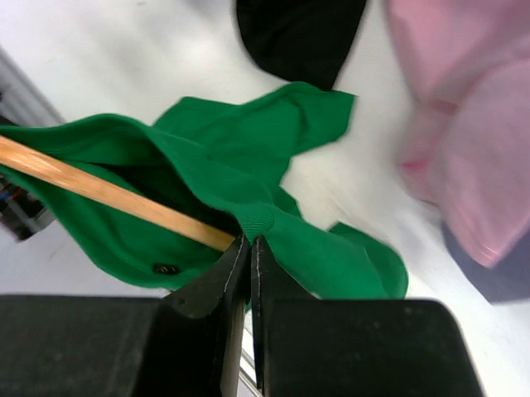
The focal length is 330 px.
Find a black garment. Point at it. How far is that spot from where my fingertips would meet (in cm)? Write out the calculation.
Where the fingertips would meet: pixel (251, 239), depth ≈ 14.9 cm
Black garment: pixel (299, 40), depth ≈ 45.3 cm
Forward = object depth - fingertip depth = 45.3 - 14.9 = 30.4 cm
Right of the fingertips ≈ 5.4 cm
Down from the fingertips ≈ -24.5 cm
Straight-line distance = sqrt(forward^2 + right^2 + down^2) = sqrt(30.4^2 + 5.4^2 + (-24.5)^2) = 39.4 cm
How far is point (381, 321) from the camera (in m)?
0.033
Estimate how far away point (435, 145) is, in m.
0.345
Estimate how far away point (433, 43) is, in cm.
40.2
